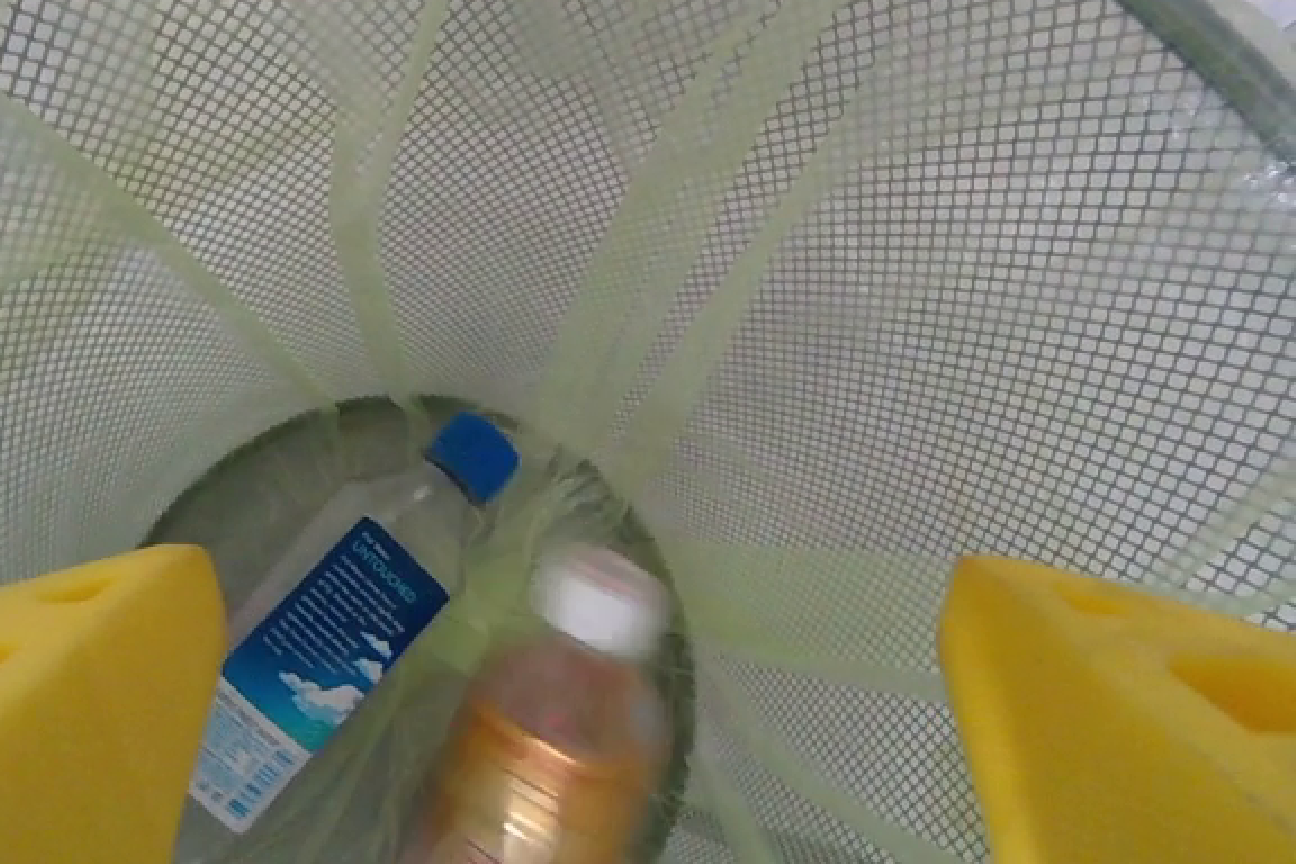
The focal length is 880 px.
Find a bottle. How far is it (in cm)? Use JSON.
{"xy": [347, 597], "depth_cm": 28.0}
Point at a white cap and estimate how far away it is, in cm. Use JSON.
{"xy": [599, 597], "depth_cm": 33.9}
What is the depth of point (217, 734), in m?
0.262
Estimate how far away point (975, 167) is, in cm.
16.7
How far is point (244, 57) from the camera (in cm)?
15.7
